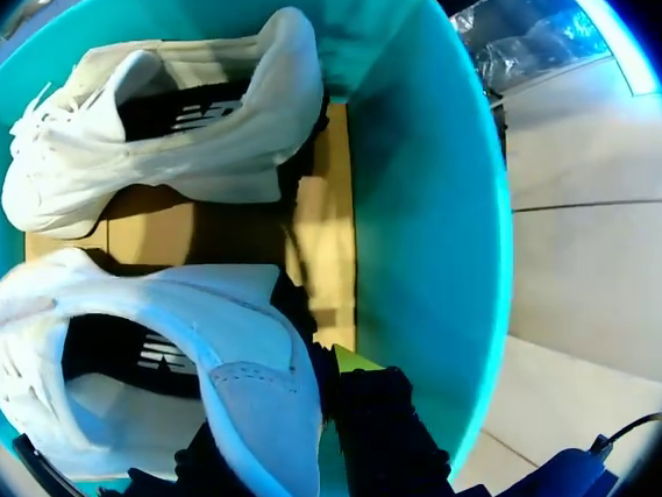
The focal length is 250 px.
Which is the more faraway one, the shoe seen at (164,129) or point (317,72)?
The shoe seen at (164,129).
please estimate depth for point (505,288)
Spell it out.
Seven centimetres.
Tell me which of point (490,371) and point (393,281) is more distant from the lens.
Point (393,281).
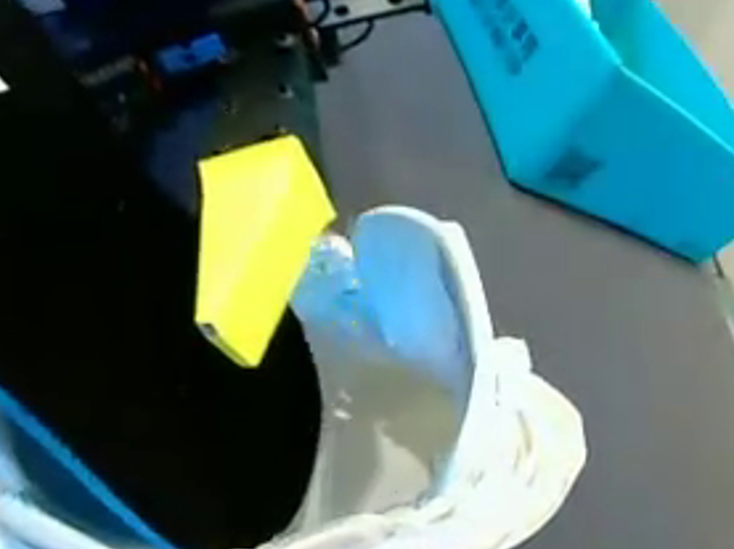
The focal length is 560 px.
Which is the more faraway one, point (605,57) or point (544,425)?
Point (605,57).
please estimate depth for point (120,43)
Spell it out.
Fourteen centimetres.
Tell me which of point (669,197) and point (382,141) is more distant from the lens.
Point (669,197).
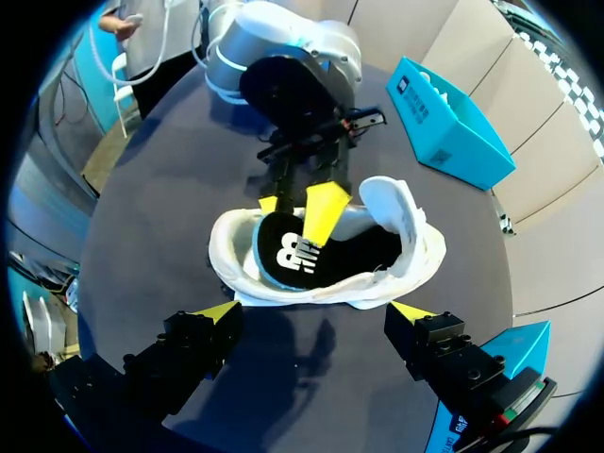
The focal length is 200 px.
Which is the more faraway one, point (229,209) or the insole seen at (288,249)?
Point (229,209).
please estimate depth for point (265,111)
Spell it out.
Fifteen centimetres.
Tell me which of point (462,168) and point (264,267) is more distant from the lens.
Point (462,168).
